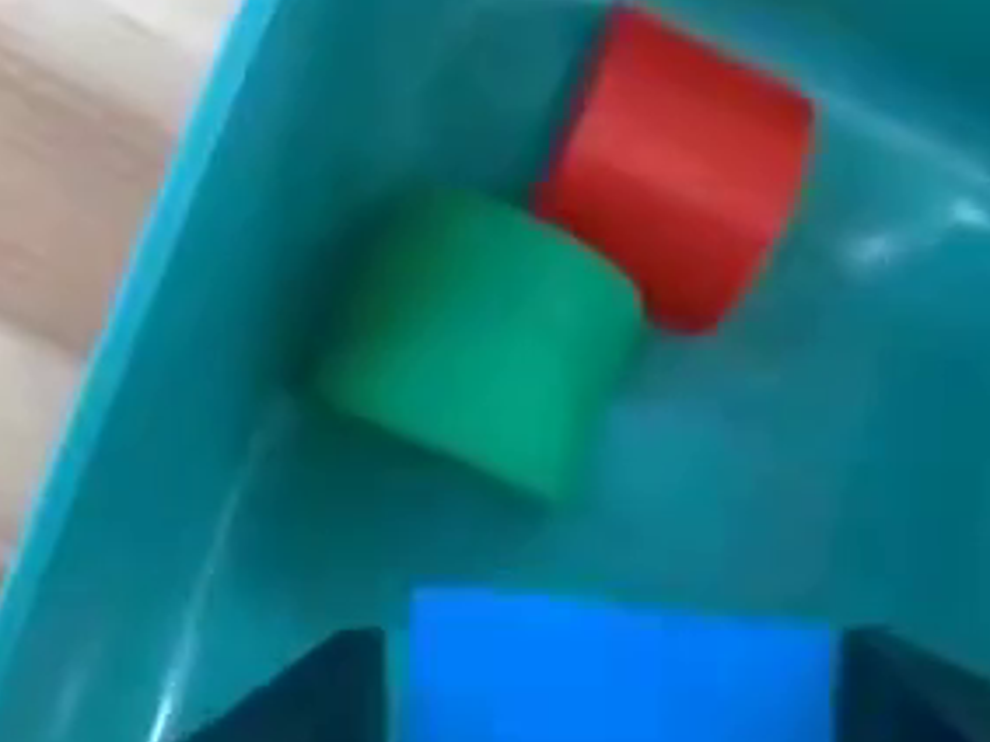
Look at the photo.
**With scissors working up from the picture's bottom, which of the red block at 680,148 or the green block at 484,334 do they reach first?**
The green block.

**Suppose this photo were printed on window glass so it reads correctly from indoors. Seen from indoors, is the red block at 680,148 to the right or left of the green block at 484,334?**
Right.

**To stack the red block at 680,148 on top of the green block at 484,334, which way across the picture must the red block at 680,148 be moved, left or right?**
Left.

